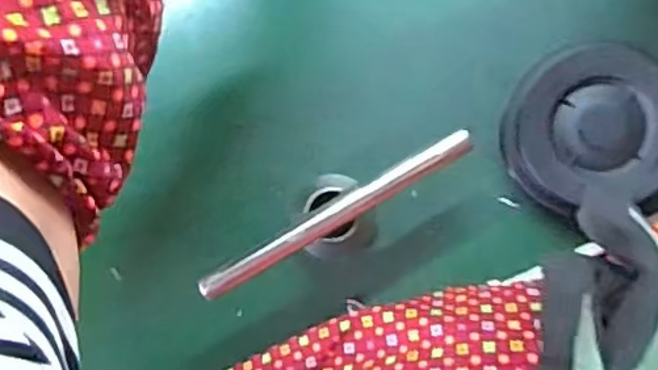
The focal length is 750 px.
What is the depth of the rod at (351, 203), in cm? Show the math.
Endpoints: (201, 296), (470, 134)
True span ~ 20.8 cm
Apparent span = sqrt((470 - 201)**2 + (296 - 134)**2) = 314 px
Depth = focal length * true span / apparent span = 750 * 20.8 / 314 = 49.7 cm
